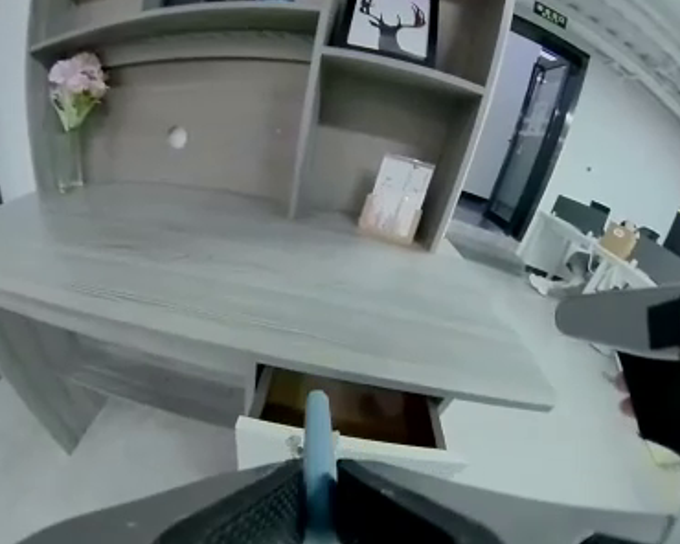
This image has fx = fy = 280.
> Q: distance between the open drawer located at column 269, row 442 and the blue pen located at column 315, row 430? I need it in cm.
about 9.8 cm
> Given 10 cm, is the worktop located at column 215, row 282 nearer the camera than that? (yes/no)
no
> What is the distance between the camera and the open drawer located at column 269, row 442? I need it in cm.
about 18.2 cm
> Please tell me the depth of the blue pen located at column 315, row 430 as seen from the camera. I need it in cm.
about 11.4 cm
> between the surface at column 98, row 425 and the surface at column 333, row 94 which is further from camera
the surface at column 98, row 425
